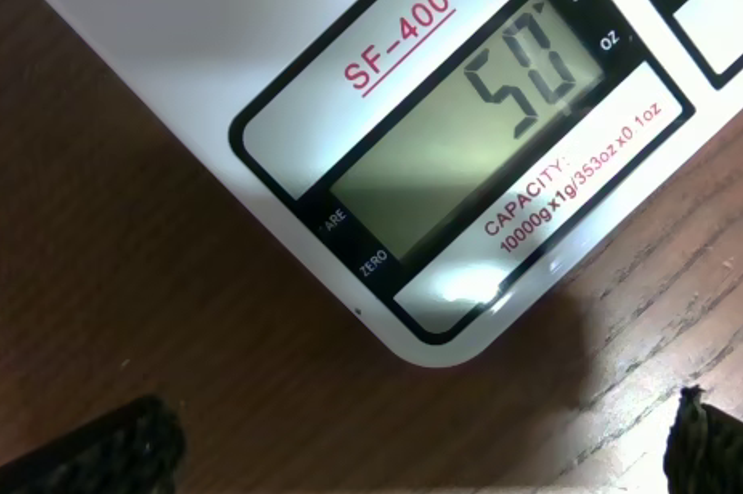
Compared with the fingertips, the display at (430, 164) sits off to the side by 0.1 cm right.
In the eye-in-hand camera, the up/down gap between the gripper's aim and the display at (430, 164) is 4.5 cm up.
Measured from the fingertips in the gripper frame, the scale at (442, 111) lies 0.3 cm right, 5.3 cm up and 2.5 cm forward.
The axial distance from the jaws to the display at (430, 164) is 2.2 cm.
